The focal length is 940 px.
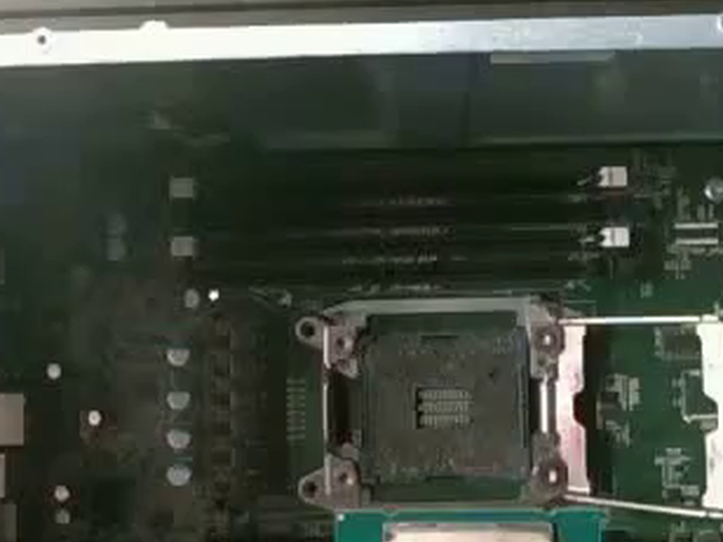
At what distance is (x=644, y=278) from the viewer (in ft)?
1.065

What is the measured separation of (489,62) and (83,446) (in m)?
0.203

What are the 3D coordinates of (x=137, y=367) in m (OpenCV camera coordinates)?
(-0.079, 0.034, 0.336)

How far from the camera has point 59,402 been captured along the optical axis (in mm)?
336

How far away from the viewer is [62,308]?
340 millimetres

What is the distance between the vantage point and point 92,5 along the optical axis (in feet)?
0.624

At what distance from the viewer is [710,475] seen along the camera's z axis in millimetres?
278

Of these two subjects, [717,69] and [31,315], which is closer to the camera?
[717,69]

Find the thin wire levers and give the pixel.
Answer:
(642, 505)

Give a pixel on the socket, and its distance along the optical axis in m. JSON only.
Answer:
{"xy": [440, 395], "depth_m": 0.326}

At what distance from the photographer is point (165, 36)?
0.189 metres

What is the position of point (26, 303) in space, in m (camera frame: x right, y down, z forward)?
(-0.119, 0.012, 0.340)

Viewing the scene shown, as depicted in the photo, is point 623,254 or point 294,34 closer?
point 294,34

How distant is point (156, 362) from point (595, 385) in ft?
0.509

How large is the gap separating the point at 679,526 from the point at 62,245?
0.240 metres

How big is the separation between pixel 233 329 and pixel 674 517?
16.8 centimetres

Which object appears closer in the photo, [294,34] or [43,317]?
[294,34]

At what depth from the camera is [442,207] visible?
0.330 metres

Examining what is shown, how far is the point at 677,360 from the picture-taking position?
0.322m
